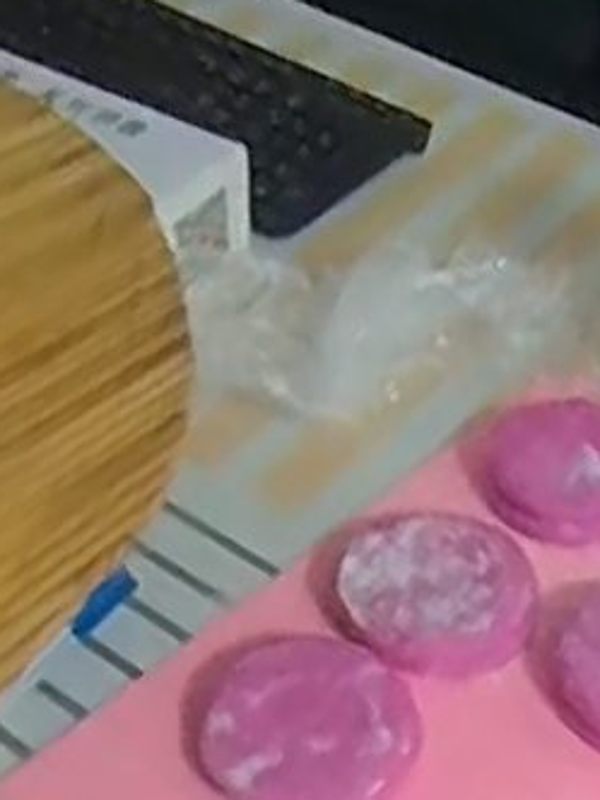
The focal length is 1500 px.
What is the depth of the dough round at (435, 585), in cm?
60.7
